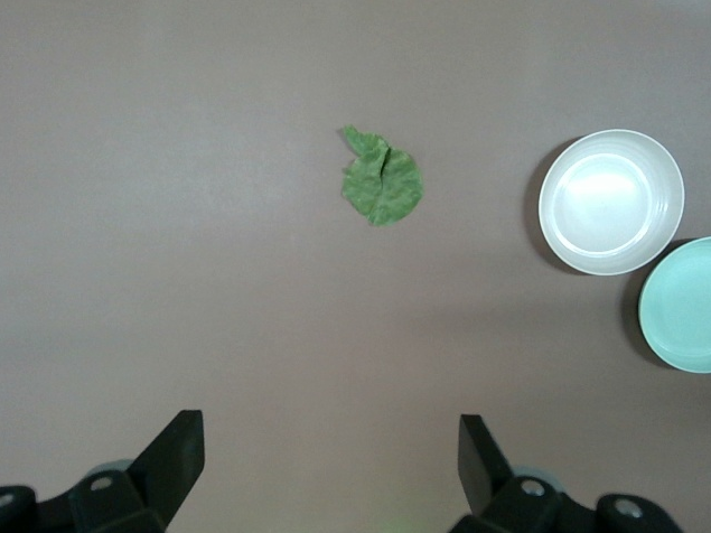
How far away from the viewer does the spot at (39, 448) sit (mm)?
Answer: 681mm.
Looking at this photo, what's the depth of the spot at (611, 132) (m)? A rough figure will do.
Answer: 0.57m.
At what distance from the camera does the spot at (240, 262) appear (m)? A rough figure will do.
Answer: 0.64m.
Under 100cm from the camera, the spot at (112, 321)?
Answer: Yes.
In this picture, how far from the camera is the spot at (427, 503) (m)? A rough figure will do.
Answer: 0.68m.
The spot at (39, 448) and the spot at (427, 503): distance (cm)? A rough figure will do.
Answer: 62cm.
